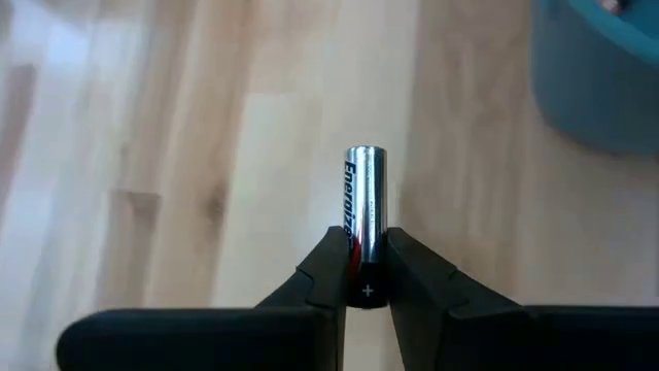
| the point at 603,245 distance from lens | 0.120 m. |
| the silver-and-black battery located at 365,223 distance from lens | 0.098 m. |
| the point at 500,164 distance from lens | 0.134 m. |
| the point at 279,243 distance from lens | 0.157 m. |
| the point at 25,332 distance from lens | 0.195 m. |
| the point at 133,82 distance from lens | 0.200 m. |
